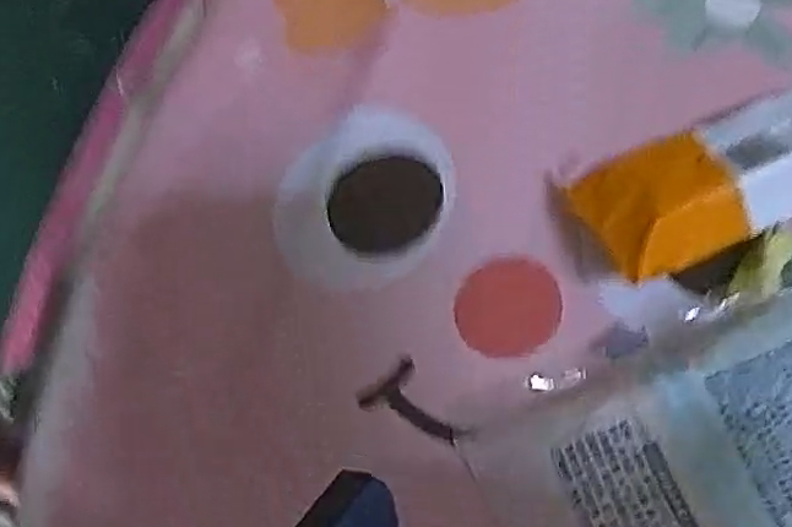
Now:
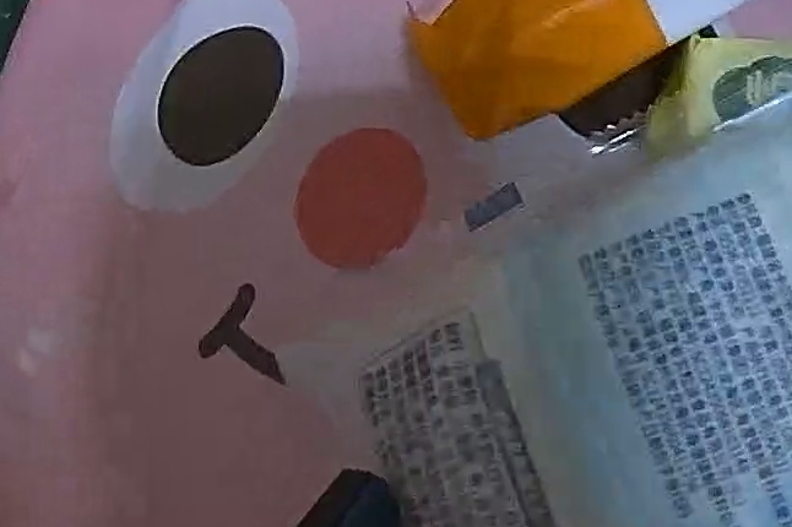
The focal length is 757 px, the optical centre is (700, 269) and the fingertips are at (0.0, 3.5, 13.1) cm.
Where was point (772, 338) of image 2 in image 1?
out of view
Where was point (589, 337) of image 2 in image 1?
[715, 424]
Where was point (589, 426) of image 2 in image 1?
[720, 477]
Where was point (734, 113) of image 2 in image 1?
out of view
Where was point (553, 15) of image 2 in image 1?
[684, 204]
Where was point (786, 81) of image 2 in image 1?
out of view
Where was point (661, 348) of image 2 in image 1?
[760, 429]
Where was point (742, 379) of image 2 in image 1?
out of view
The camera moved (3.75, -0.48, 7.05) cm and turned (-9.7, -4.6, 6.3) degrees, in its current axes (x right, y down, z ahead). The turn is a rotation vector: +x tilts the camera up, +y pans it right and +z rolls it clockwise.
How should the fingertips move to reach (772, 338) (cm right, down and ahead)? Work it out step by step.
Same point in image 1: out of view, so can't triangulate
Estimated depth ≈ 11.3 cm
Right of the camera = (x - centre x) × depth / focal length = (772 - 700) × 11.3 / 757 = 1.1 cm
Down from the camera = (y - centre y) × depth / focal length = (338 - 269) × 11.3 / 757 = 1.0 cm
From the fingertips = (right, down, depth) - fingertips = (1.1, 1.0, 11.3) - (0.0, 3.5, 13.1) = (1.1, -2.5, -1.8) cm
Would the fingertips close on that exact spot? no
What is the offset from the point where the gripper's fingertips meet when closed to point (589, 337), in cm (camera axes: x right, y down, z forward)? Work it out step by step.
Same point in image 1: (715, 424)
Lens distortion: small
Without the rotation = (715, 424) rotated by (9.7, 4.6, -6.3) degrees = (785, 289)
Disparity in x = 785 - 589 = 196 px
Pixels from centre = 785 - 700 = 85 px
Depth = (focal length × move right - pixels from centre × move ahead) / disparity = (757 × 3.75 - 85 × 7.05) / 196 = (2838.75 - 599.25) / 196 = 2239.5 / 196 = 11.4 cm
Right of the camera = (x - centre x) × depth / focal length = (589 - 700) × 11.4 / 757 = -1.7 cm
Down from the camera = (y - centre y) × depth / focal length = (337 - 269) × 11.4 / 757 = 1.0 cm
From the fingertips = (right, down, depth) - fingertips = (-1.7, 1.0, 11.4) - (0.0, 3.5, 13.1) = (-1.7, -2.5, -1.7) cm
Would the fingertips close on that exact spot? no
